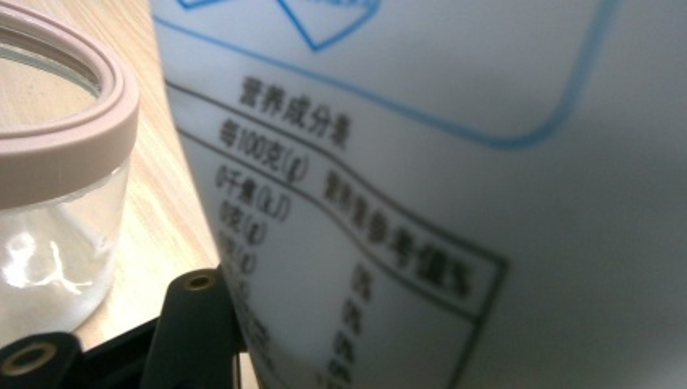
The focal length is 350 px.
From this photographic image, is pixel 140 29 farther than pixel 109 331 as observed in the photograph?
Yes

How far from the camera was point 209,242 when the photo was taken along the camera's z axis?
0.613 ft

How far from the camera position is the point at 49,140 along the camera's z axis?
0.081 metres

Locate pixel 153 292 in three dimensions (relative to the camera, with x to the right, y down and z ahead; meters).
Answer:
(-0.084, 0.043, 0.154)

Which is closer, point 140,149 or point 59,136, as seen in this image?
point 59,136

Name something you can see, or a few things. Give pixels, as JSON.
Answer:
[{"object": "carton", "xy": [454, 177]}]

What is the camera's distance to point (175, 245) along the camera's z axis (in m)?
0.177

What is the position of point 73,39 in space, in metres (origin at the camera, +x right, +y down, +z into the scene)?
(-0.085, -0.049, 0.110)

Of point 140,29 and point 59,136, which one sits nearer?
point 59,136

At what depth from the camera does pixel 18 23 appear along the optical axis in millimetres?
110

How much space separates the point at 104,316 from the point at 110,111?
0.290ft

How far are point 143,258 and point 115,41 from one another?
0.227m

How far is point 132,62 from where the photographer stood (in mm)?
282

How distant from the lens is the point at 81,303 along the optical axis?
0.136 meters

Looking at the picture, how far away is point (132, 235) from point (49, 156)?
9.9 centimetres

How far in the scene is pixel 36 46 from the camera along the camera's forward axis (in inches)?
4.47

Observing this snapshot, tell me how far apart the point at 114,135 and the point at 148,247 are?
0.293 feet

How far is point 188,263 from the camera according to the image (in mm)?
172
